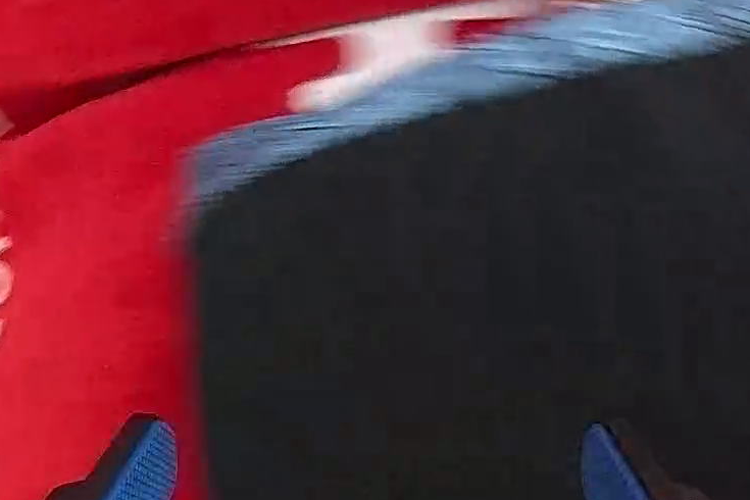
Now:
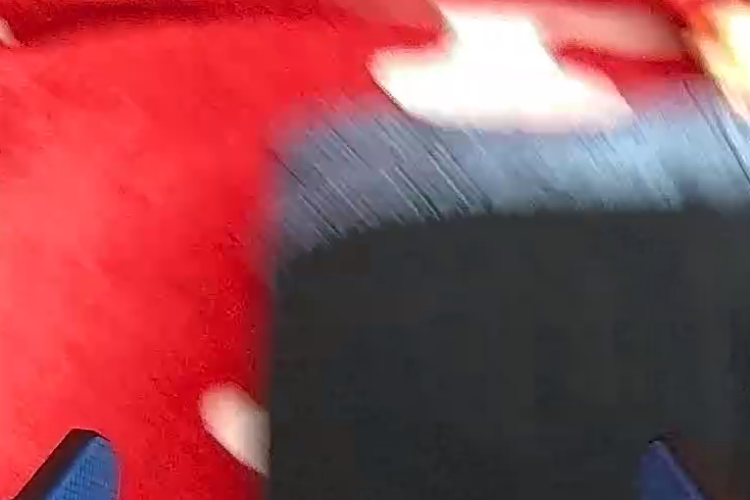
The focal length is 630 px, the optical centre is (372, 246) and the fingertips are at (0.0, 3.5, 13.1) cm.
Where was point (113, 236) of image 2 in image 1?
[115, 268]
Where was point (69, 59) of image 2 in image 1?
[57, 136]
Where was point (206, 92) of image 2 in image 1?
[167, 138]
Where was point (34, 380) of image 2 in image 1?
[62, 396]
